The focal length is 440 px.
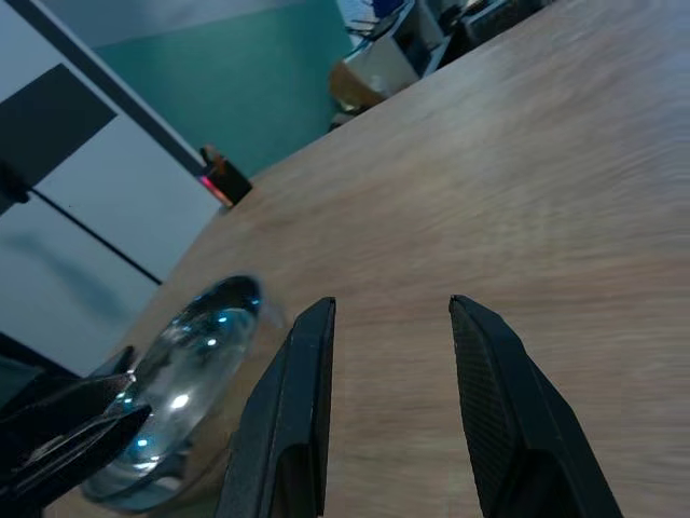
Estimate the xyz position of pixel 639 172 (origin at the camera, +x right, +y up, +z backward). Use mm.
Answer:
(164, 45, -241)

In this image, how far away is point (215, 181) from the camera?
78.4 cm

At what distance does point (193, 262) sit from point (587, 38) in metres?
0.632

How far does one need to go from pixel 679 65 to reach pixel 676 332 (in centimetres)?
20.3

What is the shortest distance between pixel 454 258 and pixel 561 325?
9.7cm

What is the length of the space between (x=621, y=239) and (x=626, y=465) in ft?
0.378

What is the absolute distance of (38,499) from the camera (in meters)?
0.199

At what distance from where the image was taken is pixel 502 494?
0.236 feet

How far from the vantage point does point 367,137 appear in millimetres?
589

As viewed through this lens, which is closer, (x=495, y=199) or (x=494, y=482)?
(x=494, y=482)

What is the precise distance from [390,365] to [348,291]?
0.320ft

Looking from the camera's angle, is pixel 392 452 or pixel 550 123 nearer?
pixel 392 452

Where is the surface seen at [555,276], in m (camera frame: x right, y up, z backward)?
(0.112, -0.012, -0.230)

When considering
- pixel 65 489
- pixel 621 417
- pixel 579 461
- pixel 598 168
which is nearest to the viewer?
pixel 579 461

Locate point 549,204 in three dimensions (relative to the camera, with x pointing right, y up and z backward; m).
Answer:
(0.128, 0.031, -0.272)

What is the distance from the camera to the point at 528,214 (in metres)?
0.278

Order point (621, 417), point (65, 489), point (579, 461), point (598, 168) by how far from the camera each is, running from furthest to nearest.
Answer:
point (598, 168) > point (65, 489) > point (621, 417) > point (579, 461)

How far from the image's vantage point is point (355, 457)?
22.9 centimetres

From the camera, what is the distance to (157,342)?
32.5cm

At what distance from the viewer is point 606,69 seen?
32.9 centimetres

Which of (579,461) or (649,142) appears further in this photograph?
(649,142)

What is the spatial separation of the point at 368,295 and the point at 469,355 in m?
0.240

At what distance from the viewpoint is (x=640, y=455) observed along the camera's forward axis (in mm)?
151
